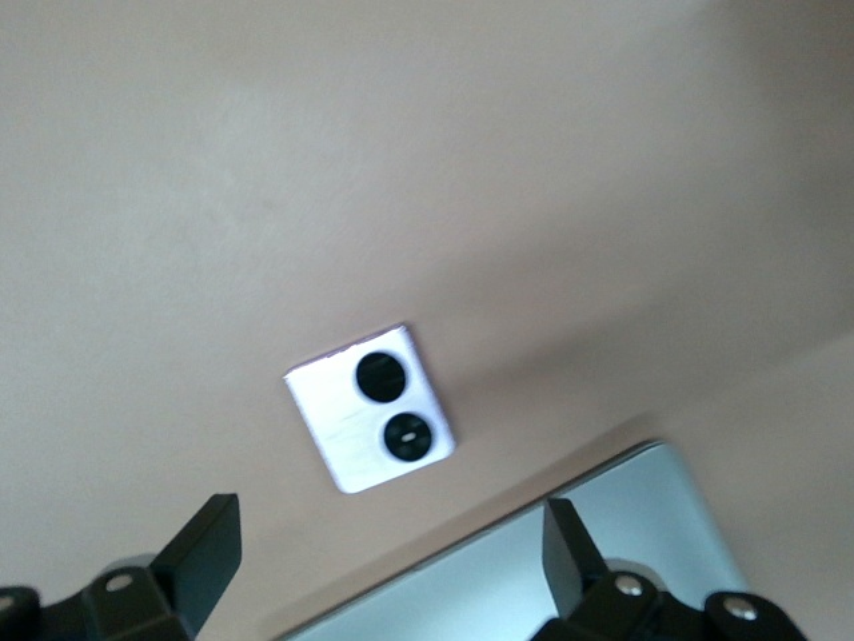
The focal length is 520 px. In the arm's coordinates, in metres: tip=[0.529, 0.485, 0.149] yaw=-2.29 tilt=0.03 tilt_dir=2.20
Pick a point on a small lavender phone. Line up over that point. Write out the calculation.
Small lavender phone: pixel (370, 425)
Where the gripper would land: (411, 386)
Error right in the image ≈ -0.025 m
Error up in the image ≈ -0.025 m
Image right, in the arm's axes = (cos(yaw), sin(yaw)) = (cos(-2.29), sin(-2.29)) = (-0.659, -0.752)
Image up, in the arm's axes = (-sin(yaw), cos(yaw)) = (0.752, -0.659)
Move = error right × image right + error up × image up = -0.025 × (-0.659, -0.752) + (-0.025) × (0.752, -0.659) = (-0.002, 0.035) m
Goal = tip + move = (0.529, 0.485) + (-0.002, 0.035) = (0.527, 0.520) m
Distance to move = √((-0.002)² + 0.035²) = 0.035 m
Already lined up (within 0.02 m)? 0.035 ≥ 0.02, so no
